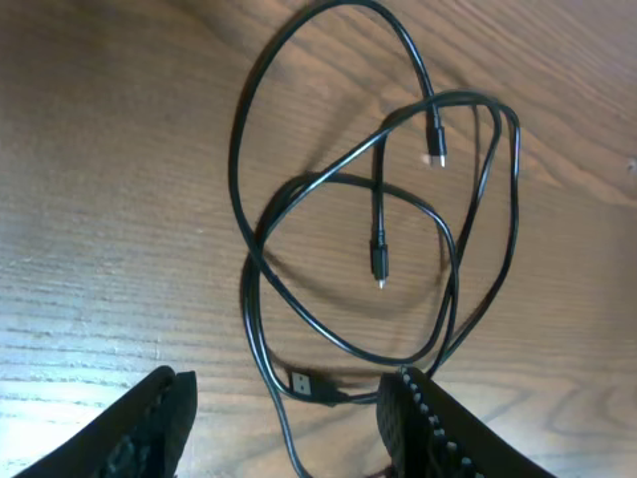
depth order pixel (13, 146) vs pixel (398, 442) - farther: pixel (13, 146)
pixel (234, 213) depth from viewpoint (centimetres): 22.0
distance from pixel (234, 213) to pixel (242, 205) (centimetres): 0.6
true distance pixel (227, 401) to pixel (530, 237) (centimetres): 27.2
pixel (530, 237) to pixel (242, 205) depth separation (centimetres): 14.0
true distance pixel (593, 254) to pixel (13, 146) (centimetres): 46.3
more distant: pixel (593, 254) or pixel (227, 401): pixel (593, 254)
